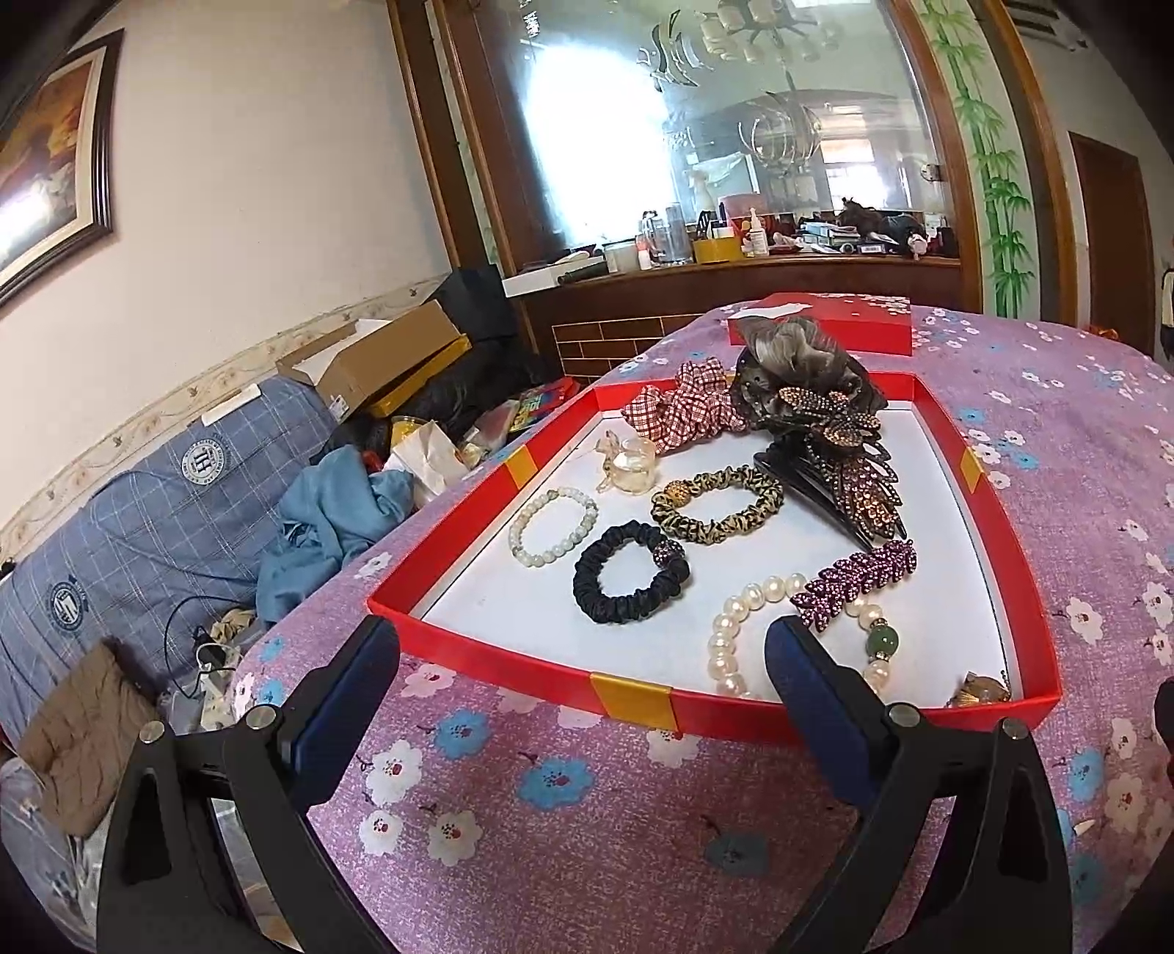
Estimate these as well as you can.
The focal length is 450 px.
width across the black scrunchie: 5 cm
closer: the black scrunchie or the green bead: the green bead
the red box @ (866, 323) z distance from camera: 41 cm
